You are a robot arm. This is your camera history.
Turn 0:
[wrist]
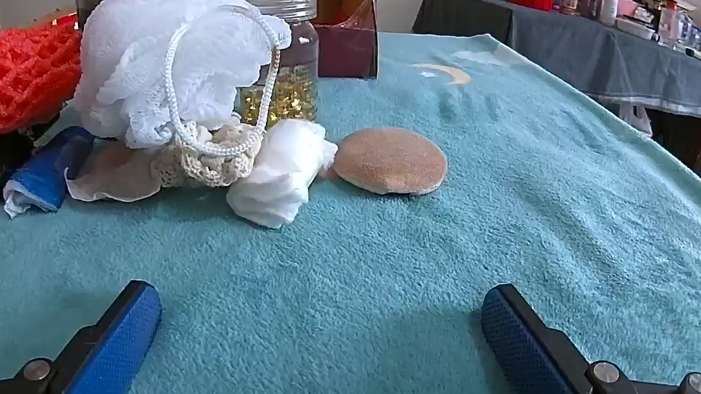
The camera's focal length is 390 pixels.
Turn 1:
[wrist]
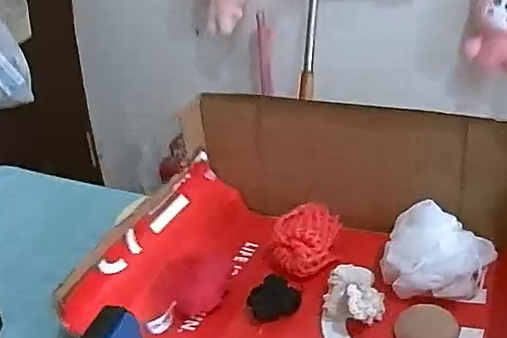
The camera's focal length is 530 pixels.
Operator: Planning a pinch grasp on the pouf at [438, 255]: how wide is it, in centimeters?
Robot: ~9.1 centimetres
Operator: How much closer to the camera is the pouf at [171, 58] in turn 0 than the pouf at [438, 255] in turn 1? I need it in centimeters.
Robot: 31.0 centimetres
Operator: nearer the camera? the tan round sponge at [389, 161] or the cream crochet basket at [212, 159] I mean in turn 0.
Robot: the cream crochet basket
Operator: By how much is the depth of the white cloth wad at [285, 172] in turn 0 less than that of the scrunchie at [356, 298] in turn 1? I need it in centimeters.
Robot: 25.9 centimetres
